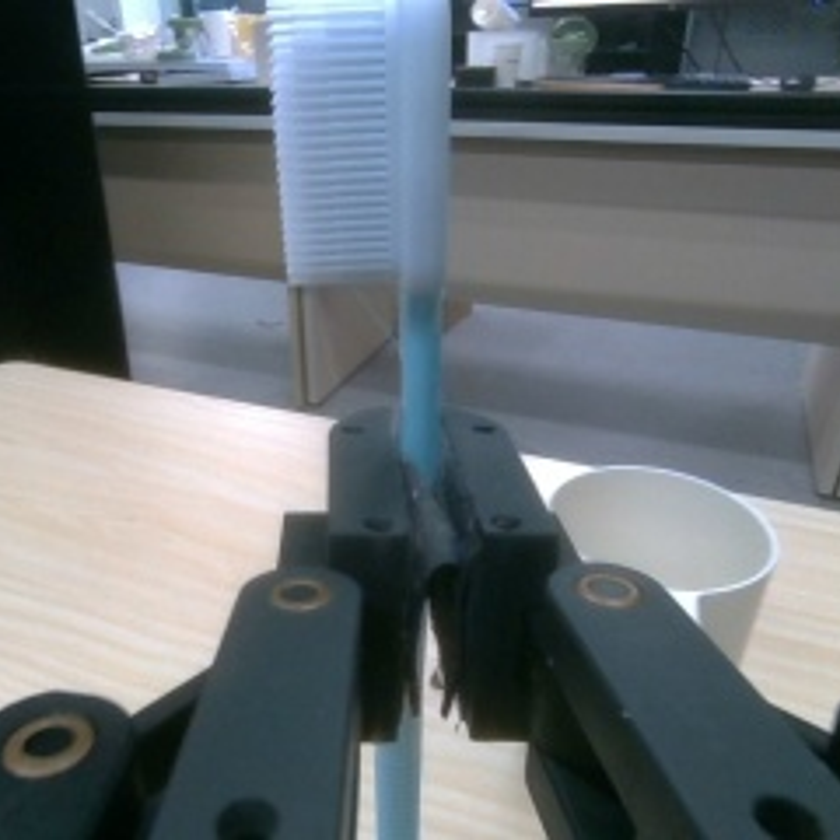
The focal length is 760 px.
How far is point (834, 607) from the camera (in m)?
0.357
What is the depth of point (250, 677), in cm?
6.0
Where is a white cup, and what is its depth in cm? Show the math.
Pixel: (659, 523)
Opposite edges: (584, 476), (761, 596)
Apparent size = √((761 - 584)² + (596 - 476)²) = 214 px
Actual size ≈ 7.4 cm
Depth = focal length · actual size / apparent size = 760 · 7.4 / 214 = 26.3 cm
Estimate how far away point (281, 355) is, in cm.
222.9
